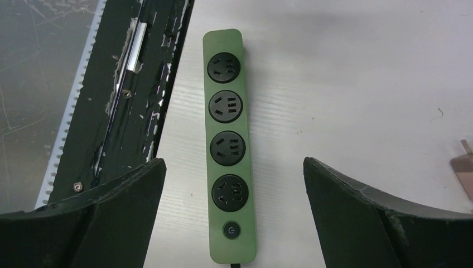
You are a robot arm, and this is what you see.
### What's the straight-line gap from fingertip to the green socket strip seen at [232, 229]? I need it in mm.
My estimate: 110 mm.

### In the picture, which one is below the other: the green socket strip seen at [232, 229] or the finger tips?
The green socket strip seen at [232, 229] appears below the finger tips in the picture.

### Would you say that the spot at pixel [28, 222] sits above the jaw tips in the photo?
No.

